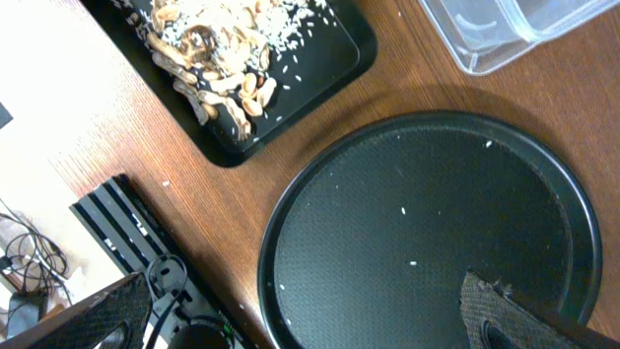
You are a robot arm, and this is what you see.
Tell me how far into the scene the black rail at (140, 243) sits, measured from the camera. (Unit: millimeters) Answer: Approximately 343 mm.
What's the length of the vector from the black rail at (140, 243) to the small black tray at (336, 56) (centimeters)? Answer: 28.5 cm
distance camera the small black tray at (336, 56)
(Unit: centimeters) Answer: Approximately 31.9 cm.
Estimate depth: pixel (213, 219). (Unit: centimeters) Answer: 35.4 cm or so.
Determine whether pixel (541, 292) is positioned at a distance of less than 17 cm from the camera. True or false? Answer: False.
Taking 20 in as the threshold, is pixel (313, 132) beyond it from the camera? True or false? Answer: False.
